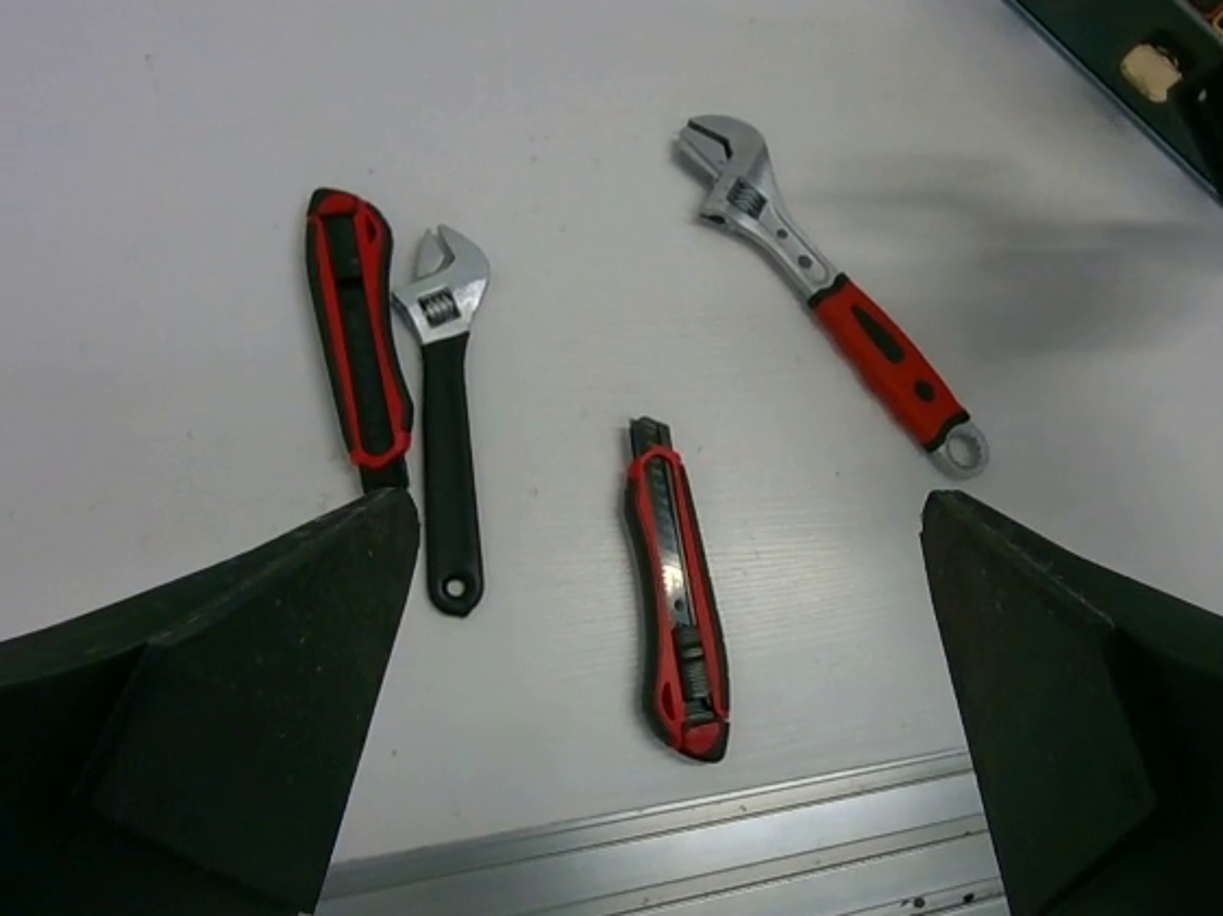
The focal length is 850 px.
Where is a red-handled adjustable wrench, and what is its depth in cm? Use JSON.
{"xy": [723, 146], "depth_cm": 47.6}
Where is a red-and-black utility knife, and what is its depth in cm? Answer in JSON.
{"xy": [684, 669], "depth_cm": 37.9}
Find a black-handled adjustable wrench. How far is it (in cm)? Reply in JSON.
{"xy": [442, 299], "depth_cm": 41.0}
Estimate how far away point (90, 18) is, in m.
0.421
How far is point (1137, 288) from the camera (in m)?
0.535
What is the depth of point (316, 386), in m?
0.393
